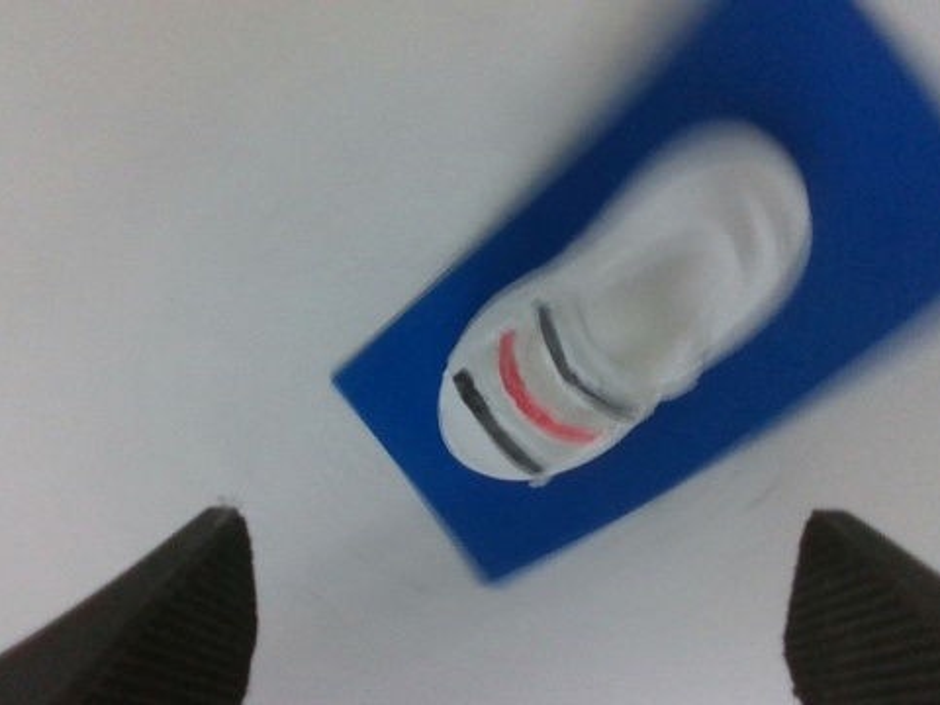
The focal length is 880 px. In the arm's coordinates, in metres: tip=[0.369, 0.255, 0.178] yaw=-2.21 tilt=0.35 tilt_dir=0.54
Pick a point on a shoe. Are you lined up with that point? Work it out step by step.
Shoe: at (627, 322)
Where the gripper would land: (642, 381)
Error right in the picture ~ -0.004 m
Error up in the picture ~ 0.016 m
Picture right, in the arm's axes = (cos(yaw), sin(yaw)) = (cos(-2.21), sin(-2.21)) = (-0.597, -0.803)
Picture up, in the arm's axes = (-sin(yaw), cos(yaw)) = (0.803, -0.597)
Move = error right * picture right + error up * picture up = -0.004 * (-0.597, -0.803) + 0.016 * (0.803, -0.597) = (0.015, -0.006) m
New position = tip + move = (0.369, 0.255) + (0.015, -0.006) = (0.384, 0.249) m
Length of the move = sqrt(0.015**2 + (-0.006)**2) = 0.016 m
Lined up (within 0.02 m)? 0.016 < 0.02, so yes
